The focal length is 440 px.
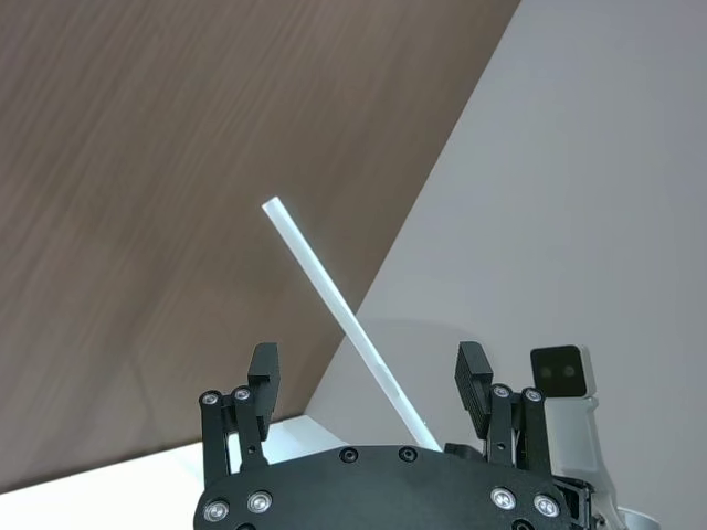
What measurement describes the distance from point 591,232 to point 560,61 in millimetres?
291

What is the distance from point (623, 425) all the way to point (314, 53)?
2.057 ft

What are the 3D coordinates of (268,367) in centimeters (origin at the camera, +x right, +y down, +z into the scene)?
(-3.2, 3.9, 16.8)

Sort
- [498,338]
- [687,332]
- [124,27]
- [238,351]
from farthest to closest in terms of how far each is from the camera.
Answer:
[498,338] > [687,332] > [238,351] > [124,27]

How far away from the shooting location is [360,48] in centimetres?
44.1

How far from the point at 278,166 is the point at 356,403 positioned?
0.48 meters

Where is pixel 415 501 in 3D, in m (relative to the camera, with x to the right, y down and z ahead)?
(0.017, 0.063, 0.116)

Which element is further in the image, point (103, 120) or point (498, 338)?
point (498, 338)

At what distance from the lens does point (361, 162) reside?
54.6 cm

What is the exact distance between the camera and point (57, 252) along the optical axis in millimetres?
272

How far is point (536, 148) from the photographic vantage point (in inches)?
28.23

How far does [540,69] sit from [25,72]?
73.4cm

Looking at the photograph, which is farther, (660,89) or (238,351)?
(660,89)

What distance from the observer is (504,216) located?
72.5cm

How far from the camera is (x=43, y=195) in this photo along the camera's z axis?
25.0 cm

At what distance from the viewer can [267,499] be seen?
0.12 meters

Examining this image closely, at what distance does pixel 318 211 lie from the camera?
0.51 m

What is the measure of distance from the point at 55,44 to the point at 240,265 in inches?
9.54

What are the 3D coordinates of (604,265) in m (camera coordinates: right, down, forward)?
(0.376, -0.002, 0.642)

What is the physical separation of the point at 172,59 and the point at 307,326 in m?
0.41

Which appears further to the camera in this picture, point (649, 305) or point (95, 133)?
point (649, 305)

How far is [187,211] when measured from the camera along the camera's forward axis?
346 mm

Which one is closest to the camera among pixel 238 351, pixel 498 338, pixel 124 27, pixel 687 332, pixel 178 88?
pixel 124 27
